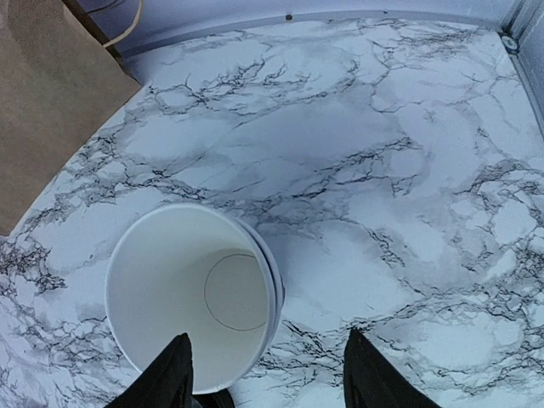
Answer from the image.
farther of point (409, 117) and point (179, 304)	point (409, 117)
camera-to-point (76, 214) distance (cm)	30.4
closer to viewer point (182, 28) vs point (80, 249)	point (80, 249)
